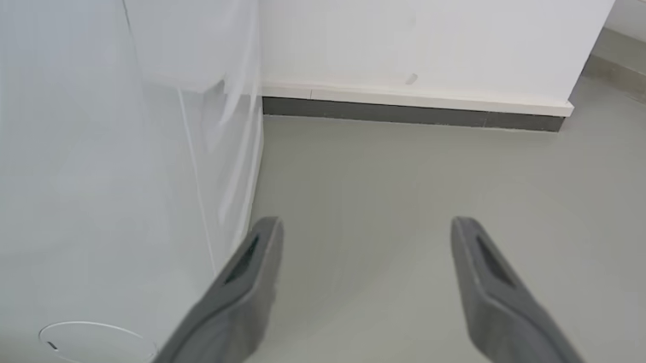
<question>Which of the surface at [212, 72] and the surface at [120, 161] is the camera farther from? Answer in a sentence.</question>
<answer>My answer is the surface at [212, 72].</answer>
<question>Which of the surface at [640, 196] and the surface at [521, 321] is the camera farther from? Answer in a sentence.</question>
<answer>My answer is the surface at [640, 196].</answer>
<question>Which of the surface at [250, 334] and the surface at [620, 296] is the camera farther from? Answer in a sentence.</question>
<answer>My answer is the surface at [620, 296].</answer>
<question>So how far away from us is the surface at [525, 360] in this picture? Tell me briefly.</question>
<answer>6.8 cm.</answer>
